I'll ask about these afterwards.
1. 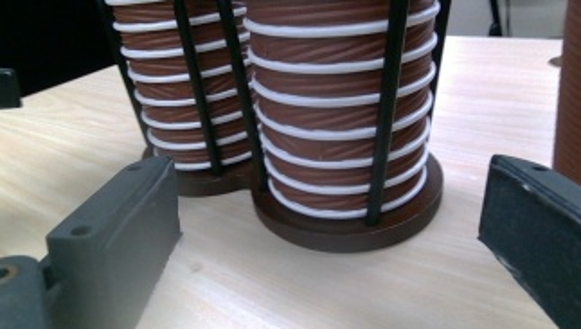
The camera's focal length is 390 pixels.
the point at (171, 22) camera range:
19.8 cm
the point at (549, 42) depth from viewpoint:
42.3 cm
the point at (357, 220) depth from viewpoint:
18.5 cm
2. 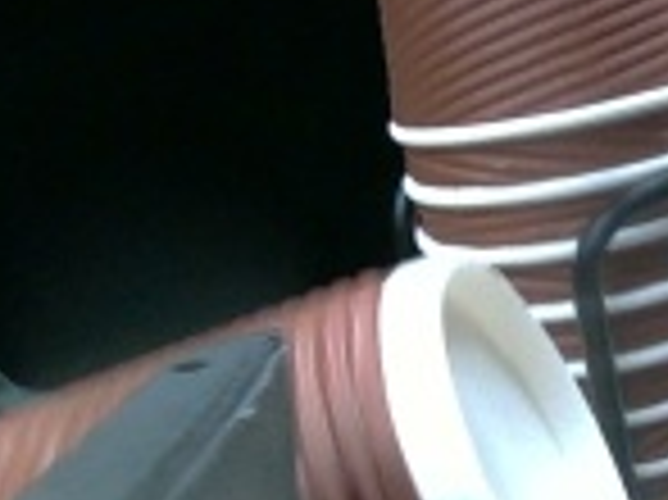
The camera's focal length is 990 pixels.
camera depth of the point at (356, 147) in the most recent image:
132.1 cm
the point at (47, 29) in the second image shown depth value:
119.4 cm
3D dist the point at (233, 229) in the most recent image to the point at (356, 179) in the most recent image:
17.1 cm
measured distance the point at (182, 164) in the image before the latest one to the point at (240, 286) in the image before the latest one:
9.6 cm
